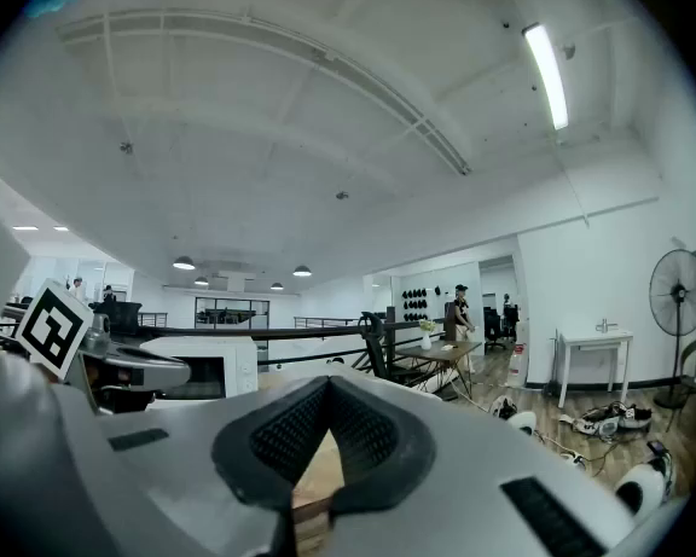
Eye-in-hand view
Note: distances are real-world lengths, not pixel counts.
distance the point at <452, 208> to the point at <313, 243> ... 3.67m.
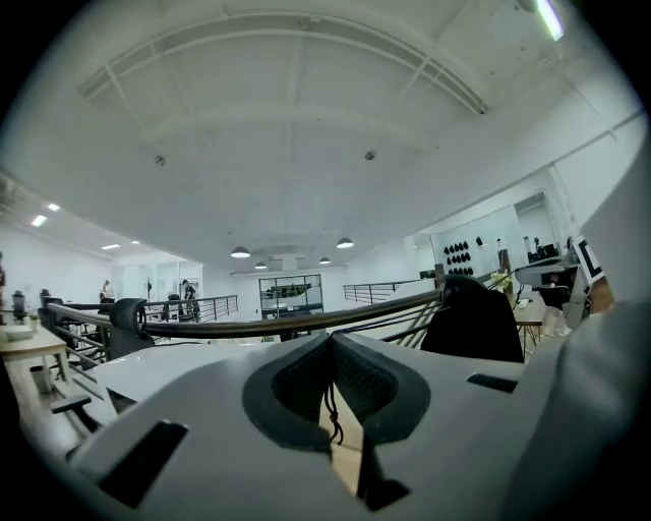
distance the point at <348, 182> to the point at <209, 141> ... 2.83m.
